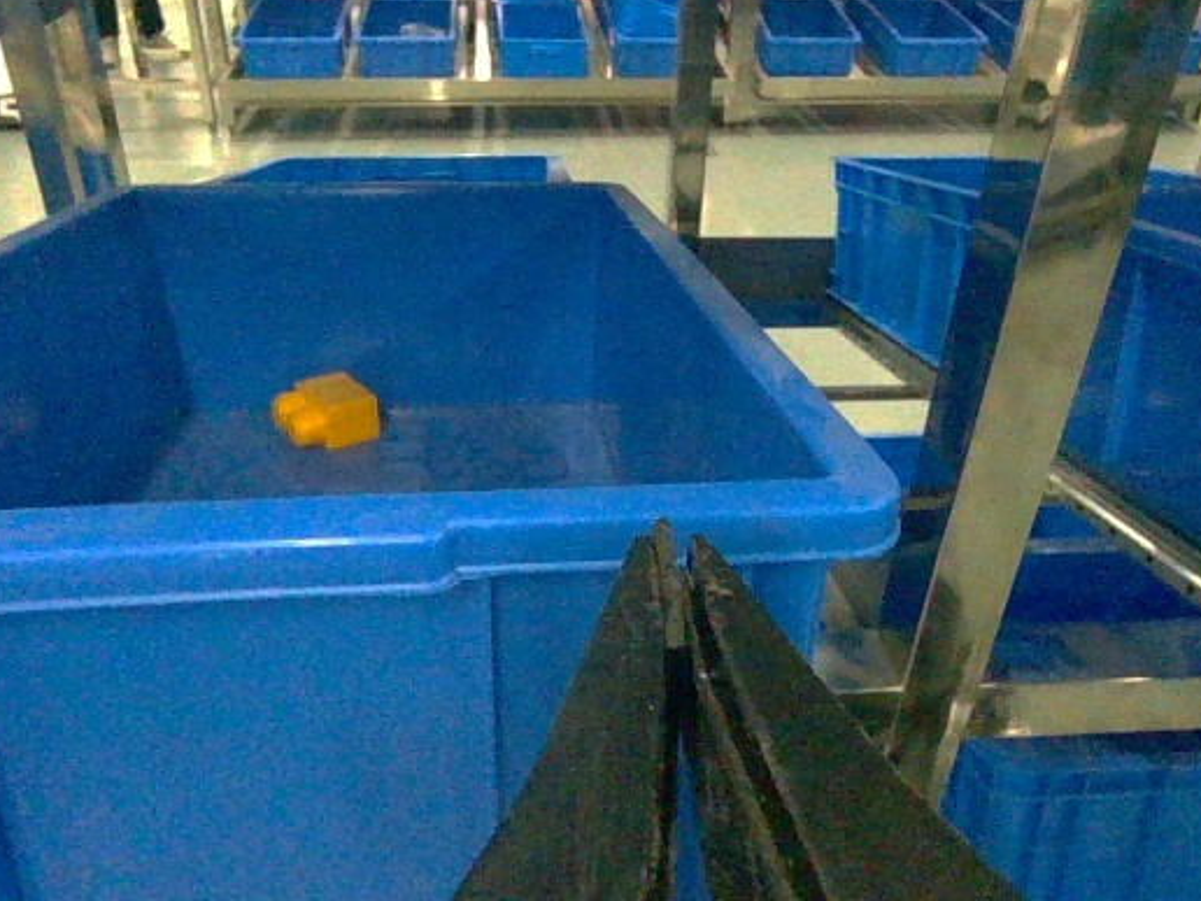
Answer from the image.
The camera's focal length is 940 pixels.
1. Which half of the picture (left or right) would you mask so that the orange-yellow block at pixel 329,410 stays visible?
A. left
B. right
B
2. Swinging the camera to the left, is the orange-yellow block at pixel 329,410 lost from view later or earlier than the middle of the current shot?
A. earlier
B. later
B
